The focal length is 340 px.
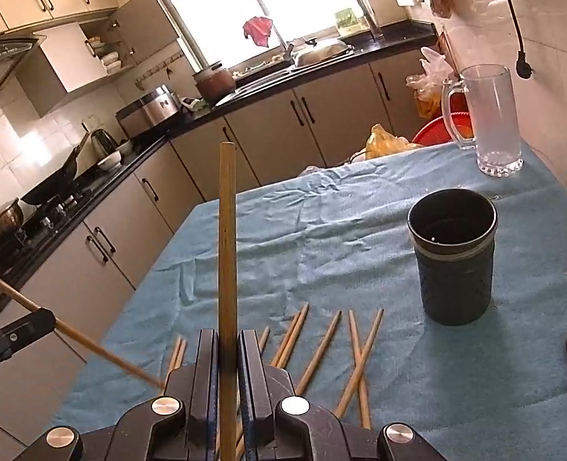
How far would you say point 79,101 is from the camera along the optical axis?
1781 mm

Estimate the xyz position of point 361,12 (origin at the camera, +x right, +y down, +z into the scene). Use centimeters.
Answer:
(49.9, -122.8, 161.7)

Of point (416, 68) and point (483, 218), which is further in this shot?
point (416, 68)

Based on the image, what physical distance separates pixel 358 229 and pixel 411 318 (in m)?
0.17

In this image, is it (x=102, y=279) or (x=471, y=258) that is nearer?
(x=471, y=258)

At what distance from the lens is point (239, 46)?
193.6 cm

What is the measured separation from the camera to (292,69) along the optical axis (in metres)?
1.59

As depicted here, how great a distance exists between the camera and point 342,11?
5.367ft

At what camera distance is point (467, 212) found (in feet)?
0.92

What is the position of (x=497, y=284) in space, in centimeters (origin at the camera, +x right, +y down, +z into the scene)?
(22.6, 5.1, 30.0)

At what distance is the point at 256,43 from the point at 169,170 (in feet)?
2.77

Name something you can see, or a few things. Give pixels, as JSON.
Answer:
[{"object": "stove", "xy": [35, 216]}]

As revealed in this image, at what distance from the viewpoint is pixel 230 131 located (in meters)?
1.62

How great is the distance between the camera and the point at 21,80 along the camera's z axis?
4.417 ft

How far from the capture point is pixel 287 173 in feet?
5.60

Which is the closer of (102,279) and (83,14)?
(102,279)

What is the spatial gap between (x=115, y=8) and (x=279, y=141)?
149.1 cm

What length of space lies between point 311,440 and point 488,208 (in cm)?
26.4
